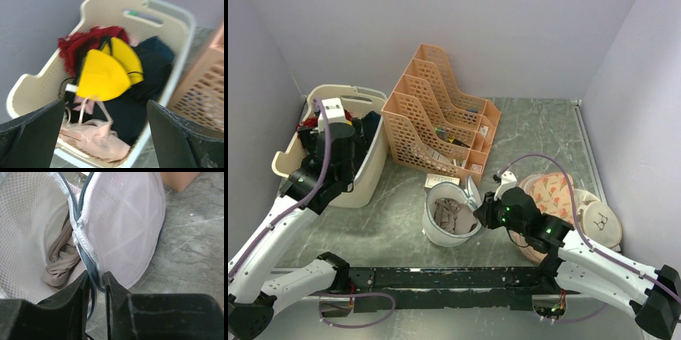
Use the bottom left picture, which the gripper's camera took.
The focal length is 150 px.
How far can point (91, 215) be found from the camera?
0.402 feet

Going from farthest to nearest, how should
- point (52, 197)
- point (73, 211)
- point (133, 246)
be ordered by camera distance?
point (52, 197), point (133, 246), point (73, 211)

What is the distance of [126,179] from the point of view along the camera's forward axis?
0.471ft

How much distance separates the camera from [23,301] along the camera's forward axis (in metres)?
0.036

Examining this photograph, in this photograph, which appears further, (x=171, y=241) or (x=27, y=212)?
(x=171, y=241)

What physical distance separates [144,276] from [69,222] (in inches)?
5.91

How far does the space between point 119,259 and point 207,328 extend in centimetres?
12.6

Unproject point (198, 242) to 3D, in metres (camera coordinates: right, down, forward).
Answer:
(0.122, -0.019, 0.222)

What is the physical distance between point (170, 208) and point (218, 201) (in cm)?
6.2

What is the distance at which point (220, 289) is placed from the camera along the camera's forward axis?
20.9 centimetres

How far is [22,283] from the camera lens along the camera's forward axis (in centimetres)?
19.3

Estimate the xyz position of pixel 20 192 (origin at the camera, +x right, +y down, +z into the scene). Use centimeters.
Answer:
(-11.3, -7.9, 18.0)

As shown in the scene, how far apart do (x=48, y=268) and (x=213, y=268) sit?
0.781 ft

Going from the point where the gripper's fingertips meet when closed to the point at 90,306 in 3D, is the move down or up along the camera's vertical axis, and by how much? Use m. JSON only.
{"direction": "down", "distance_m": 0.028}

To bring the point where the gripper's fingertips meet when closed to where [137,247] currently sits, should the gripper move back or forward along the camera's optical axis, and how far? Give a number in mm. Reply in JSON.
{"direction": "forward", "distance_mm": 27}

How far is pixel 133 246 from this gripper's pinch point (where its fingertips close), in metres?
0.052

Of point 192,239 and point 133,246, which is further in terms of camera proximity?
point 192,239

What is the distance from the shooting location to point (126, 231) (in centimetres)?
15.7

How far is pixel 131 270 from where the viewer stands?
0.179m

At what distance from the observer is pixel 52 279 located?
21.8cm

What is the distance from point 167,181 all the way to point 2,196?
8.84 inches

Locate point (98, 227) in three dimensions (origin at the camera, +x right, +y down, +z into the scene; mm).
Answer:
(-11, -24, 130)

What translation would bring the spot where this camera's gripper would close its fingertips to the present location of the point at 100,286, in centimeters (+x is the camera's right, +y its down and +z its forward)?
(0.4, 0.9, -1.3)

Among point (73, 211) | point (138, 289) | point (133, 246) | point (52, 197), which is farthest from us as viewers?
point (138, 289)

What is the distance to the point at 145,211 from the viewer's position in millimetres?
174

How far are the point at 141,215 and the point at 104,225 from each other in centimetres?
5.7
